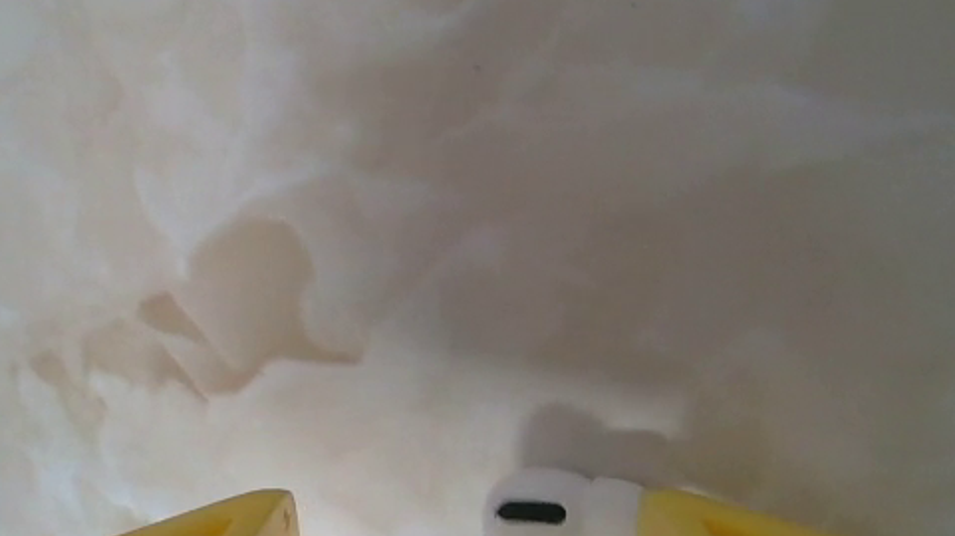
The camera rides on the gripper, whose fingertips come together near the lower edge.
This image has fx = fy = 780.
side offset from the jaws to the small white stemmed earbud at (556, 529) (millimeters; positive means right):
12
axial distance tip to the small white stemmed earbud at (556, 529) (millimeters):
9
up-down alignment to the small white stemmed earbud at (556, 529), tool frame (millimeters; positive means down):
10
